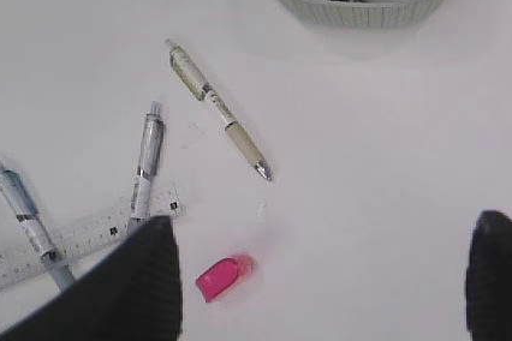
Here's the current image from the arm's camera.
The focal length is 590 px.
What's the straight-line gap from fingertip to the pink sharpener at x=228, y=270, in m? Round it. Return JSON.
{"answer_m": 0.32}
